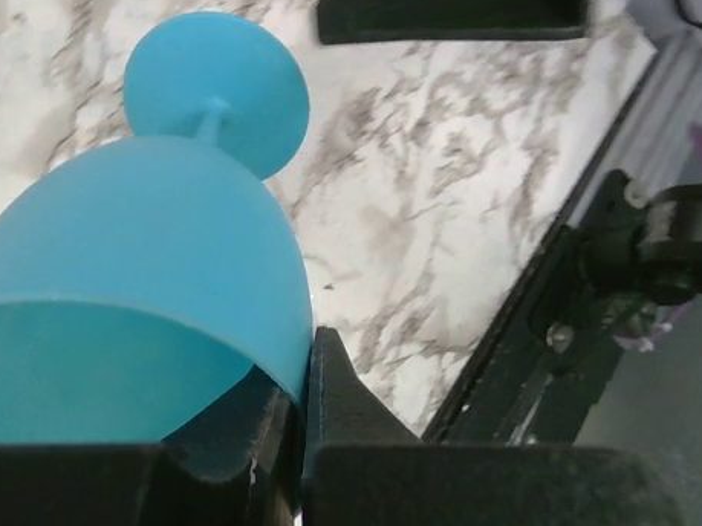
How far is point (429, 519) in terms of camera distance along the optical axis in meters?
0.031

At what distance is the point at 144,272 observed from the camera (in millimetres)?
98

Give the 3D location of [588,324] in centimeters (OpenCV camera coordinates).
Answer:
(22.2, 5.8, 56.6)

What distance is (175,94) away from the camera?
23.5cm

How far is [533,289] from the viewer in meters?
0.548

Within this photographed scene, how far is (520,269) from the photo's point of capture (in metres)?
0.549

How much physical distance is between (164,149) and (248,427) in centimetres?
8.0

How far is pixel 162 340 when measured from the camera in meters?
0.158

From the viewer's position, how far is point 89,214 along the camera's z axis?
4.27 inches

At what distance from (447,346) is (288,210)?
0.177m

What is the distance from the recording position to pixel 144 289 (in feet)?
0.310

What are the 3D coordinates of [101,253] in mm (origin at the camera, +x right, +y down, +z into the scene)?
(-42, -2, 99)

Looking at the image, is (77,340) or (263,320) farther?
(77,340)

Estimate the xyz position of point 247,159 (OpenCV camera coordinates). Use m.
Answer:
(-0.044, -0.043, 0.252)

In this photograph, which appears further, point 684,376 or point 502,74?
point 684,376

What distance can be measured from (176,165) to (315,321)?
0.330m

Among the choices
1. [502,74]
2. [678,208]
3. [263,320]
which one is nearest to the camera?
[263,320]

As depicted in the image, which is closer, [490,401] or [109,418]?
[109,418]

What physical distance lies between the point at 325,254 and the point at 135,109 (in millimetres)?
241

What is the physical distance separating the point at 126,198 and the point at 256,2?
389 millimetres

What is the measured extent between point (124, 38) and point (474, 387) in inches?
15.22

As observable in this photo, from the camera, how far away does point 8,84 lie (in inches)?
14.78

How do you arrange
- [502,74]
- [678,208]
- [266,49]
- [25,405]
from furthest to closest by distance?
[502,74], [678,208], [266,49], [25,405]
